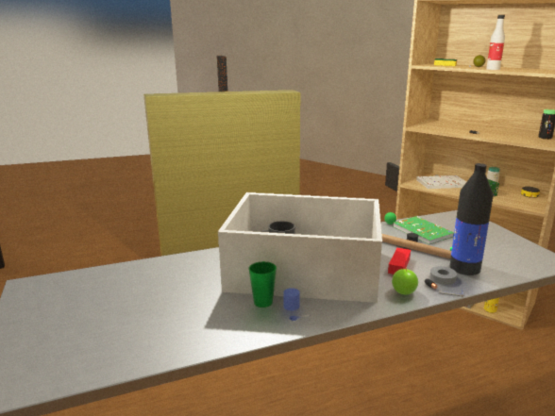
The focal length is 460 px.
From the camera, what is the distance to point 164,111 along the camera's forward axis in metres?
2.474

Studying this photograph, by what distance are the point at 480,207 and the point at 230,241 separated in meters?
0.662

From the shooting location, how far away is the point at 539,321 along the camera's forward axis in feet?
7.480

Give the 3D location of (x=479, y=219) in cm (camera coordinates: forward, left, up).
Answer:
(120.9, -54.2, -3.1)

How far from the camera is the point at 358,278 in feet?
3.724

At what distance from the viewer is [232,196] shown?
108.49 inches

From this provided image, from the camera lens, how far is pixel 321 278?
115.2cm

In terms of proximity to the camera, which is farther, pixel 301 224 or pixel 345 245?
pixel 301 224

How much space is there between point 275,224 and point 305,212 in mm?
99

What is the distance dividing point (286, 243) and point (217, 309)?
9.05 inches

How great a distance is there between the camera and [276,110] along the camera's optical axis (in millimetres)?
2666

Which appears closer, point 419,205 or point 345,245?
point 345,245

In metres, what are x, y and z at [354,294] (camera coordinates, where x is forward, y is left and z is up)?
(1.153, -0.193, -0.218)

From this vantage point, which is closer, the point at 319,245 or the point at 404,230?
the point at 319,245

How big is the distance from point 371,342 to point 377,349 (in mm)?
53

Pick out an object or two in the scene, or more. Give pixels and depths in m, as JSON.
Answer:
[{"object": "cylinder", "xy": [292, 299], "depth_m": 1.115}, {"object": "cup", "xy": [262, 283], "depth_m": 1.109}, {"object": "book", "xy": [424, 229], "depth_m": 1.535}, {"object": "bottle", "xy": [472, 224], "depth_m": 1.217}]

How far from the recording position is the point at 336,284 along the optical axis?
1151mm

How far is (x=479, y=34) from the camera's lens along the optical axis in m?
2.254
